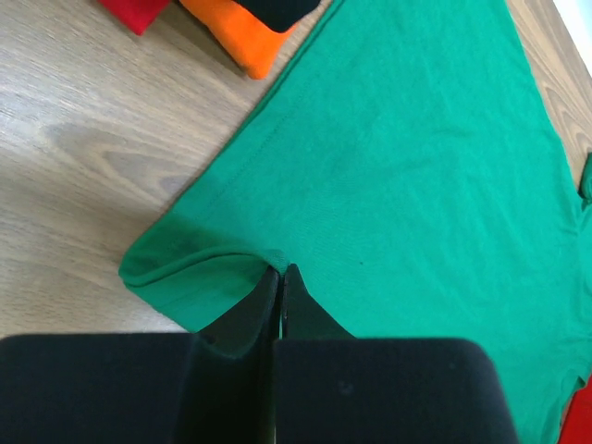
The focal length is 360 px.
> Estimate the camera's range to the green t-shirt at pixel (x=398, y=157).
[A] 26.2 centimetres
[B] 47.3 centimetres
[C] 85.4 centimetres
[A]
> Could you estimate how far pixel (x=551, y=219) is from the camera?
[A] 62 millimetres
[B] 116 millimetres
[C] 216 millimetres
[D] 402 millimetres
[D]
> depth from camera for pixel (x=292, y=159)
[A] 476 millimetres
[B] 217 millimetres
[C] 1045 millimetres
[B]
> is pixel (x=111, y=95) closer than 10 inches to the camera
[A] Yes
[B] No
[A]
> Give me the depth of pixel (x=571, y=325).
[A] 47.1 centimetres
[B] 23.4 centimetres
[A]
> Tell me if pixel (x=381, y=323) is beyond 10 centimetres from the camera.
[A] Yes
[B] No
[A]
